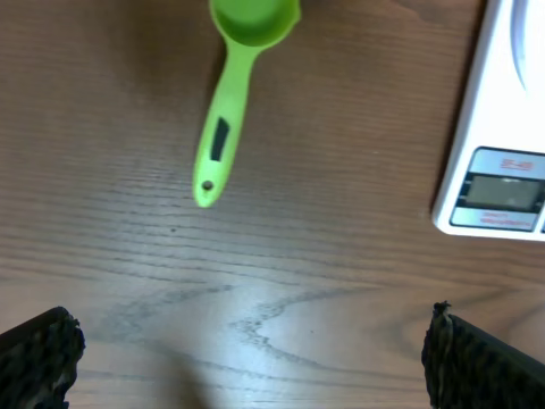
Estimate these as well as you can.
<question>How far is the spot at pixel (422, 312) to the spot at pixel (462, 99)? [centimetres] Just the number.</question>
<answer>15.7</answer>
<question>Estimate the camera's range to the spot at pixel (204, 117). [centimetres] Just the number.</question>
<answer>22.0</answer>
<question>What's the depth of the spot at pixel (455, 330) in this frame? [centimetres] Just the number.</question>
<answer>8.9</answer>
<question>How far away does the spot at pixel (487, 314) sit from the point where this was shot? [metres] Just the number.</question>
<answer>0.296</answer>
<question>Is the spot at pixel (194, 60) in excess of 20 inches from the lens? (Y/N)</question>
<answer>N</answer>
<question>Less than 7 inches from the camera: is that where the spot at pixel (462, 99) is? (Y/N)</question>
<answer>N</answer>
